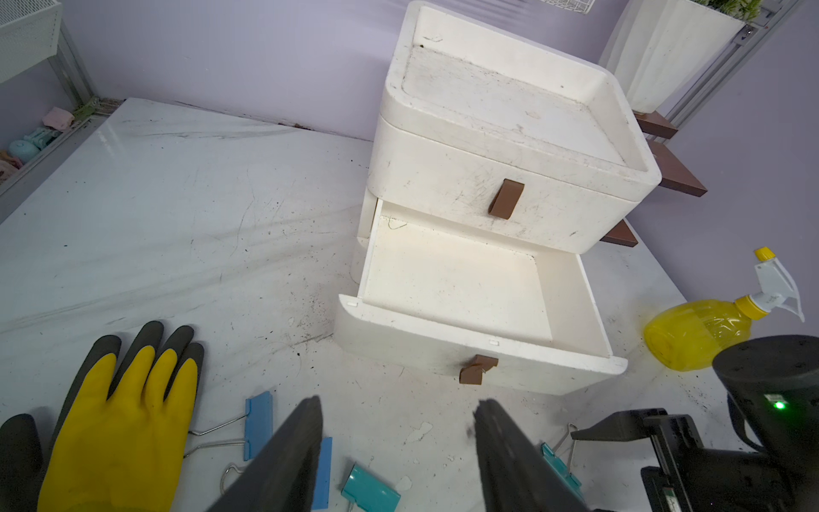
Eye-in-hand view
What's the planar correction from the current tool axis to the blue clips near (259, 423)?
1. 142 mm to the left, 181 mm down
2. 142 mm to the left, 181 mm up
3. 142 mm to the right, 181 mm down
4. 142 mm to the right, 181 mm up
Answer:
1
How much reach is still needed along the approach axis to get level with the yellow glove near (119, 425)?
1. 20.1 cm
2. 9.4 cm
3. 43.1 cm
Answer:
2
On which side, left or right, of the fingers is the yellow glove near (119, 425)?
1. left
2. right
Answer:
1
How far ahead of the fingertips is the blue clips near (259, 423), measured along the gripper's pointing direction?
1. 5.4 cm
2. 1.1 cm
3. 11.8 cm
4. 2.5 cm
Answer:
3
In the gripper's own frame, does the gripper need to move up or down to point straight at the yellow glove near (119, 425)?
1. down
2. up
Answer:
1
